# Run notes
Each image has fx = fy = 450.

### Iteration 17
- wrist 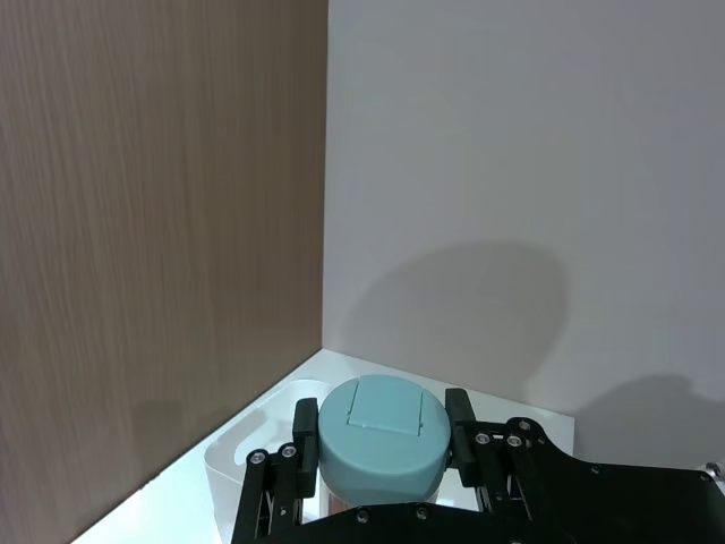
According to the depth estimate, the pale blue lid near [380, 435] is 6.5in from the camera.

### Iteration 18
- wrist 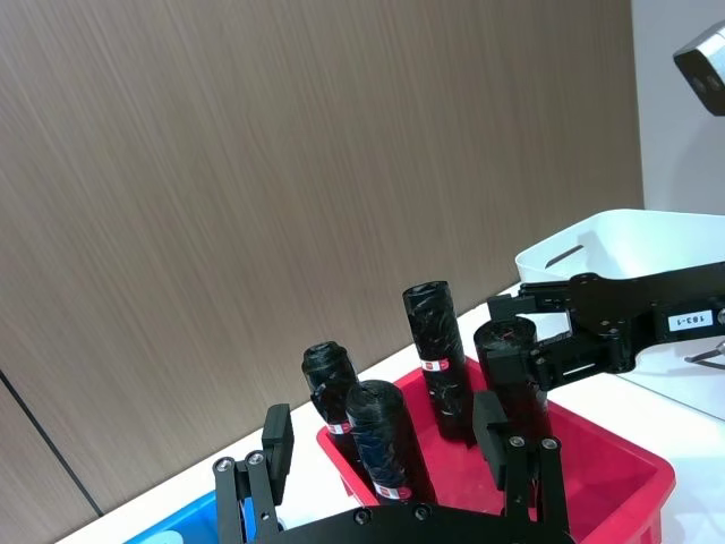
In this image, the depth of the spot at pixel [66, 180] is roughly 17.3in.
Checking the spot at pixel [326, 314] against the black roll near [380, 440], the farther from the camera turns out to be the spot at pixel [326, 314].
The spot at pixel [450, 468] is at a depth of 17.0in.

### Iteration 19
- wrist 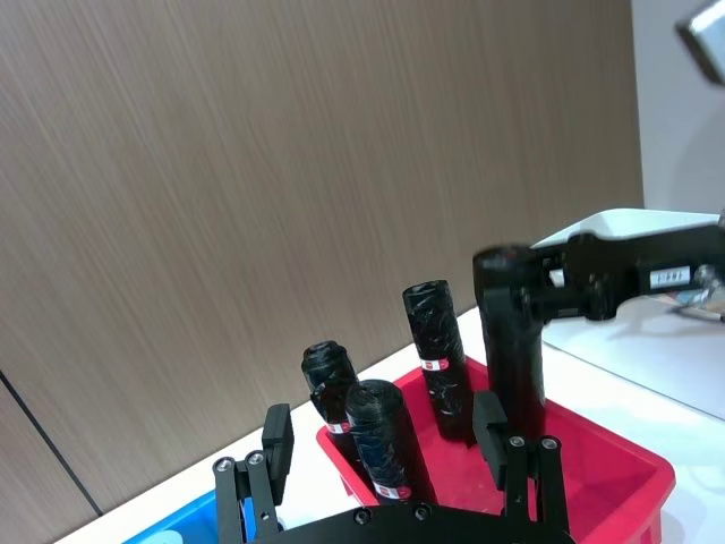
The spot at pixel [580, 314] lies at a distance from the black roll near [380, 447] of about 6.1in.
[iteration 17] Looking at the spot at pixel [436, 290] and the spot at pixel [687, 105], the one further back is the spot at pixel [436, 290].
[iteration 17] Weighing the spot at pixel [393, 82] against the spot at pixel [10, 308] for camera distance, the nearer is the spot at pixel [10, 308].
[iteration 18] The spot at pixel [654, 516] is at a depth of 10.8in.
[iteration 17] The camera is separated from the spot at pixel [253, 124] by 24.7in.
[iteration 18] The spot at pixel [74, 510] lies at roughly 19.6in from the camera.
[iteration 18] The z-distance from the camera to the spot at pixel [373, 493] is 13.8in.
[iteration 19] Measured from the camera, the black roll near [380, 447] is 11.5in away.
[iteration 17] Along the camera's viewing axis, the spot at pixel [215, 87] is 21.8in out.
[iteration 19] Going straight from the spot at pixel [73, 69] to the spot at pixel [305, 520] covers 19.3in.
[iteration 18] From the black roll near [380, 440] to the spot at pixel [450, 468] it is 7.2in.
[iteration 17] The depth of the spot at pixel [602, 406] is 27.9in.
